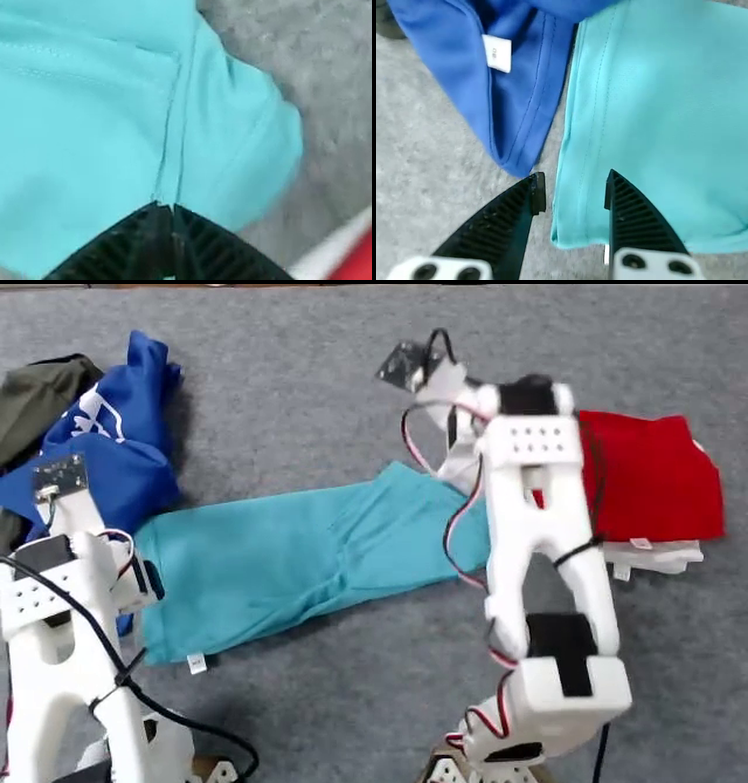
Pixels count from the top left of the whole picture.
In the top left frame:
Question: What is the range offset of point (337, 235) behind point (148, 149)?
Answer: 0.043 m

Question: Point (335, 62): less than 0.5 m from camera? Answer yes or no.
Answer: yes

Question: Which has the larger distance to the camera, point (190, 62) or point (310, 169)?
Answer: point (310, 169)

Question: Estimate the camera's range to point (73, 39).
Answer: 0.168 m

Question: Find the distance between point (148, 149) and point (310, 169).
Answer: 0.076 m

